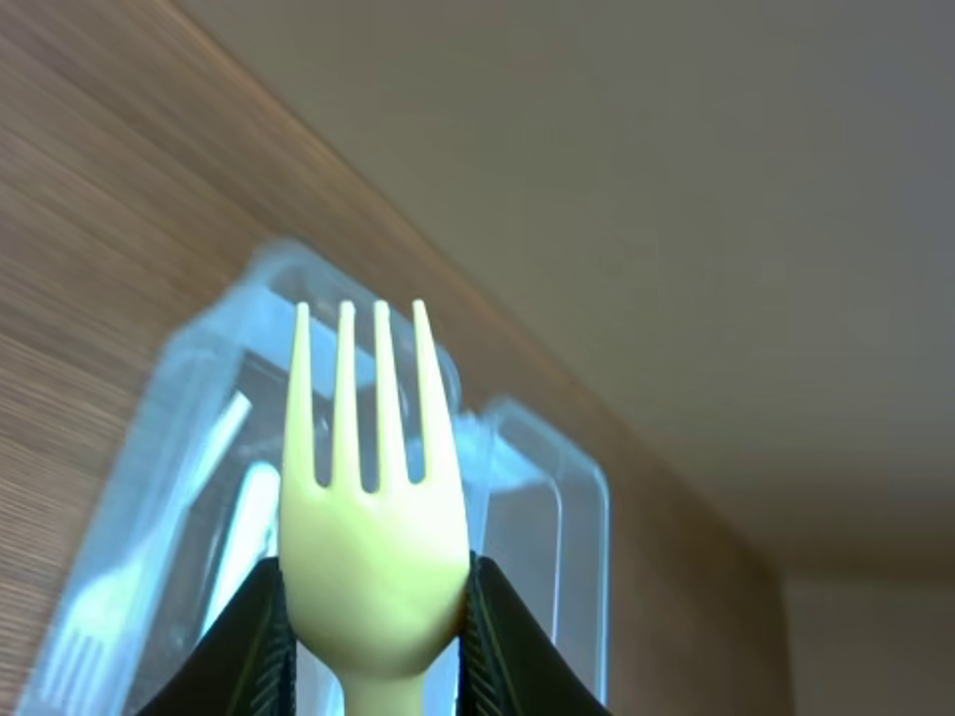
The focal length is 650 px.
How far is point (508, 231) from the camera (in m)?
0.506
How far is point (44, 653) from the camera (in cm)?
26.6
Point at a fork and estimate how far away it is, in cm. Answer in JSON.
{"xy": [373, 545], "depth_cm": 8.6}
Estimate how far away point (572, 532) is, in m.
0.430
